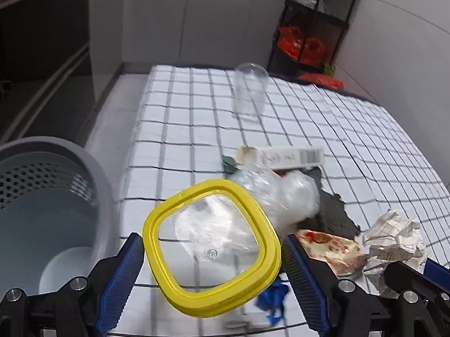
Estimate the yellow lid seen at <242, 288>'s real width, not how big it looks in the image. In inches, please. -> Probably around 2.5in.
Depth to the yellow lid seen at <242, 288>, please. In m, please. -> The depth is 0.095m.
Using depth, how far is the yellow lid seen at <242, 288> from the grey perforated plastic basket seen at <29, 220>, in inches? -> It comes to 15.3in.
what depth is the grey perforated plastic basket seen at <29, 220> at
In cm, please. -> Close to 31.1cm.
